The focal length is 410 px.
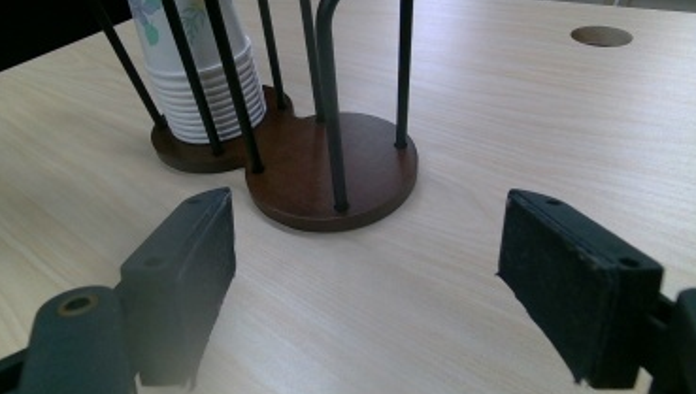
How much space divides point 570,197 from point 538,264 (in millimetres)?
168

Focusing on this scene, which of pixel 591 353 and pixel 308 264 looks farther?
pixel 308 264

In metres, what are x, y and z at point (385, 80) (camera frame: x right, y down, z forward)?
(0.032, -0.100, 0.350)

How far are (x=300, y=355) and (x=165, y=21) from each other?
196mm

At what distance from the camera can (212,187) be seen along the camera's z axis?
262mm

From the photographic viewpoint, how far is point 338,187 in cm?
20.9

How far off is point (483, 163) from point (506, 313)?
0.349ft

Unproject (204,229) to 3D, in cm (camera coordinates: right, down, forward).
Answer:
(-2.8, 0.6, 7.9)

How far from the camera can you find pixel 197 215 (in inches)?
3.26

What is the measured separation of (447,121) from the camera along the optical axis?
29.5cm

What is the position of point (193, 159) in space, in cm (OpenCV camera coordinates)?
(-10.3, -2.5, 26.8)

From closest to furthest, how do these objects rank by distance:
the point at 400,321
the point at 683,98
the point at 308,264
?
the point at 400,321 < the point at 308,264 < the point at 683,98

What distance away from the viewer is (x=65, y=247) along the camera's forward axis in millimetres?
231

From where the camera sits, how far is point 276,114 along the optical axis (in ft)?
0.991

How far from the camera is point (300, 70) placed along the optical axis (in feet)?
1.238

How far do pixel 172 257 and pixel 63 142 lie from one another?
326 millimetres

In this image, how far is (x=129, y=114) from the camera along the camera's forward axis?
1.132ft

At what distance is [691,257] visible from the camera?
196 mm

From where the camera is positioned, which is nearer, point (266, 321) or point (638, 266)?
point (638, 266)

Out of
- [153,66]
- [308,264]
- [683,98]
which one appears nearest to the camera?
[308,264]

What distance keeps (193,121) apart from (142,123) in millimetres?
95

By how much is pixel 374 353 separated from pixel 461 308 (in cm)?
4.4
